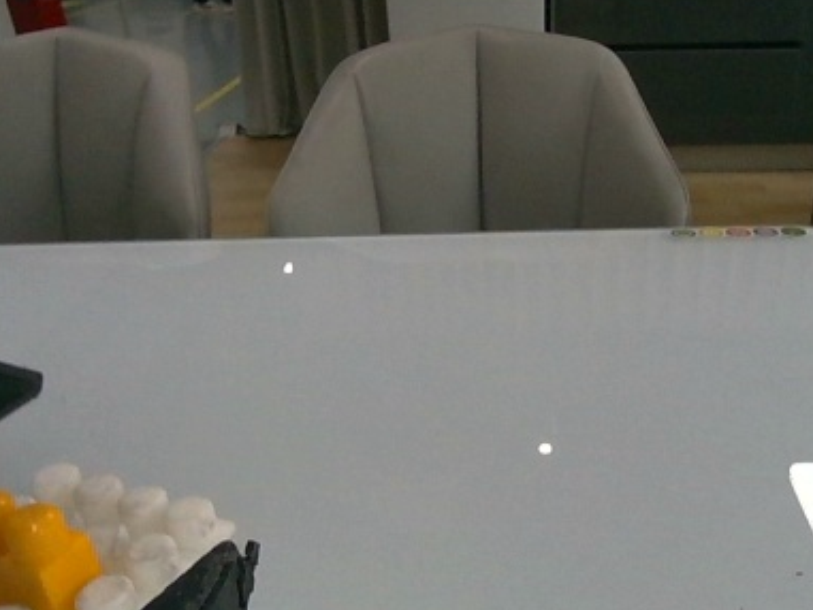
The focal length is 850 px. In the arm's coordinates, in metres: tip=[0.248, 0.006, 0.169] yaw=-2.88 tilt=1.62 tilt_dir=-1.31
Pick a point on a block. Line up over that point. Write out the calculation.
Block: at (20, 551)
Spot straight below the gripper: below the picture
Offset right in the picture ≈ -0.235 m
Offset up in the picture ≈ 0.228 m
Picture right, in the arm's axes = (cos(yaw), sin(yaw)) = (cos(-2.88), sin(-2.88)) = (-0.966, -0.259)
Picture up, in the arm's axes = (-sin(yaw), cos(yaw)) = (0.259, -0.966)
Move = offset right × picture right + offset up × picture up = -0.235 × (-0.966, -0.259) + 0.228 × (0.259, -0.966) = (0.286, -0.159) m
Target = tip + move = (0.248, 0.006) + (0.286, -0.159) = (0.534, -0.153) m
Distance to move = √(0.286² + (-0.159)²) = 0.327 m
Lined up before the move (within 0.02 m)? 0.327 ≥ 0.02, so no
